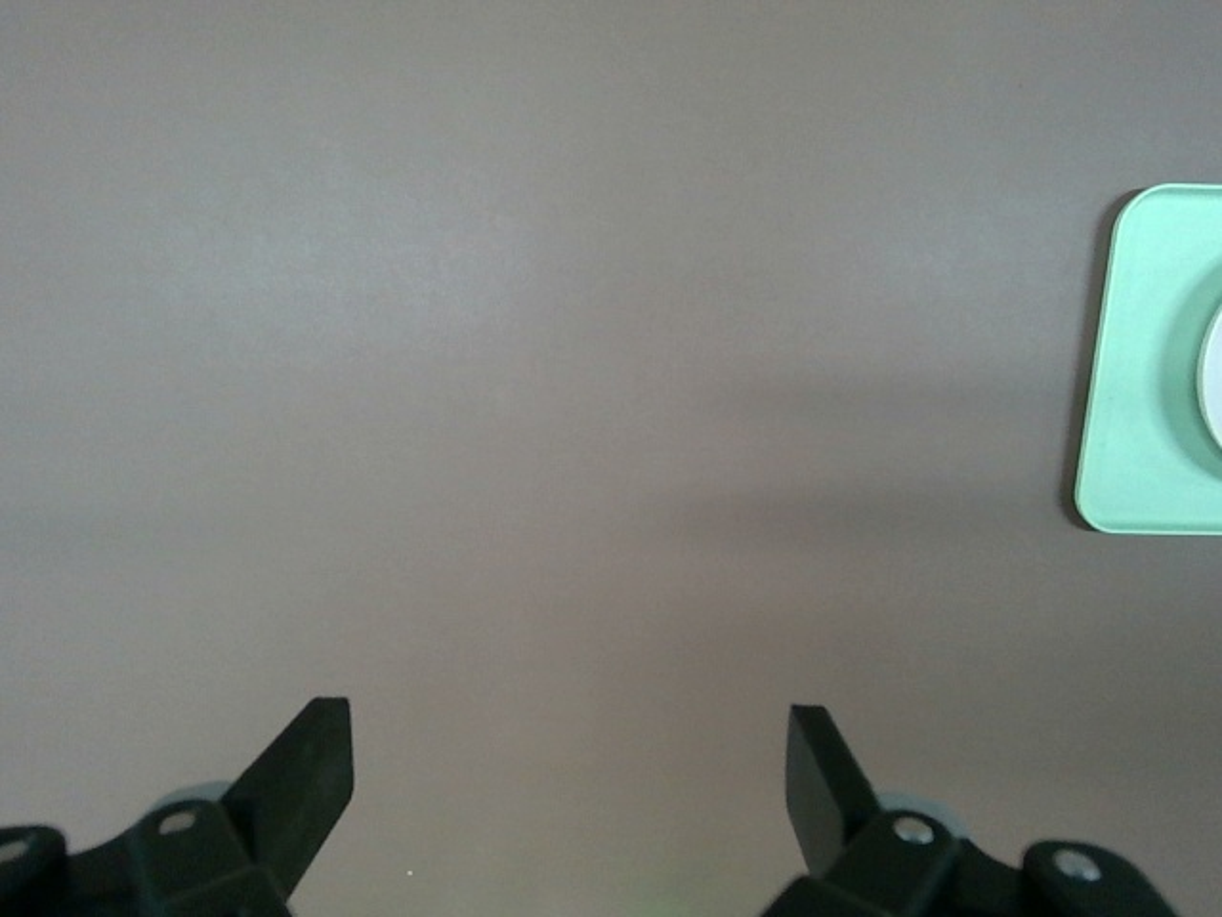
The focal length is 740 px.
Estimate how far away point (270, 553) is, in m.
0.597
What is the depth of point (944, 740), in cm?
63.0
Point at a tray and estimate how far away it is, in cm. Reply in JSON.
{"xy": [1152, 457], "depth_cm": 58.0}
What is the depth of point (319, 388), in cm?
57.2
